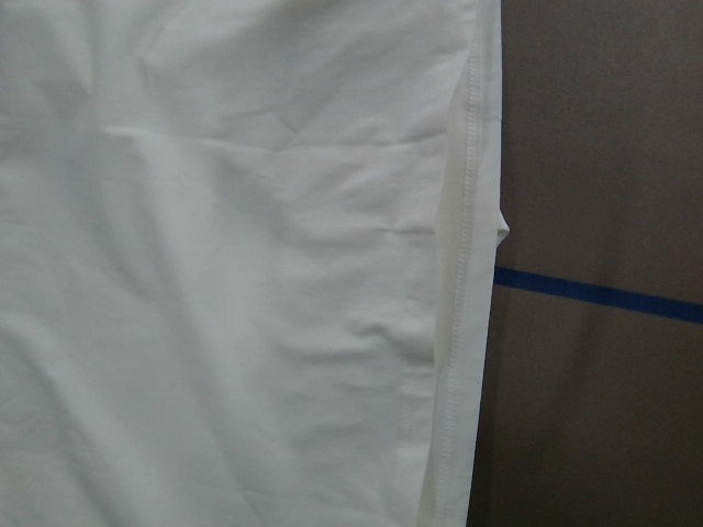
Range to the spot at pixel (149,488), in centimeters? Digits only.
31.4
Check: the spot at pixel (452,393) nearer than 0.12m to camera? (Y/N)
N
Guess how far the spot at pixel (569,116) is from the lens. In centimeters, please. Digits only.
28.1
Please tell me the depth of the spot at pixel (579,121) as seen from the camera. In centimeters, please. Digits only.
28.0
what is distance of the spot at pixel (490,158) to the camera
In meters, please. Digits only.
0.287
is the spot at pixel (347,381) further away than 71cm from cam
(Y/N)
N
